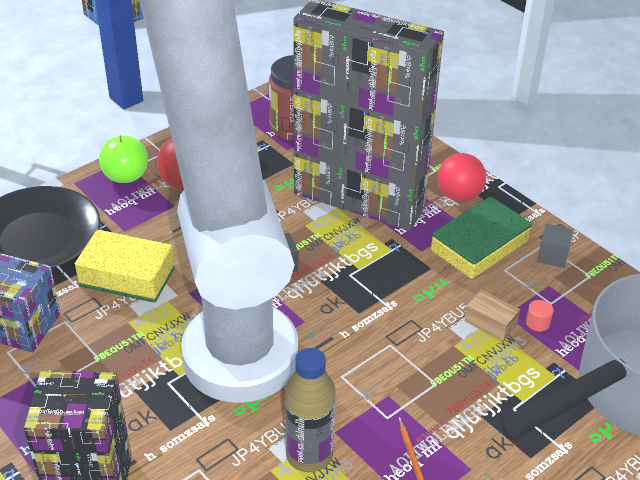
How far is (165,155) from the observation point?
141.1cm

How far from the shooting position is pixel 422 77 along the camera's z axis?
1.236 meters

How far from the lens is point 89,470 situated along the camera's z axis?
3.358 feet

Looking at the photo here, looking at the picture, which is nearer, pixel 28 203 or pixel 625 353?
pixel 625 353

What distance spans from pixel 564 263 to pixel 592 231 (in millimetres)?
1040

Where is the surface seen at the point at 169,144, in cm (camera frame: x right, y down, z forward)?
(-20.3, -12.9, 141.8)

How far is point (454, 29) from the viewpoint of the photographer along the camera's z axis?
2.966 m

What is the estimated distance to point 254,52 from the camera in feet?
9.393

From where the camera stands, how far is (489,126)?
2.628 meters

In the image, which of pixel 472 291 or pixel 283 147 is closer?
pixel 472 291

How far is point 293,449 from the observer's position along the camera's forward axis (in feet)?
3.602

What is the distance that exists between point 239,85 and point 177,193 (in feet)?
1.729

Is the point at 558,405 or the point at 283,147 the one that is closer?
the point at 558,405

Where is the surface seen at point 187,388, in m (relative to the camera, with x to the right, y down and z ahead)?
(-0.151, 0.169, 1.197)

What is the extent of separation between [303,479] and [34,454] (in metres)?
0.280

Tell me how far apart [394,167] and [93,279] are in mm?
404

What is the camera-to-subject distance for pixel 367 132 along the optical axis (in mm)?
1326
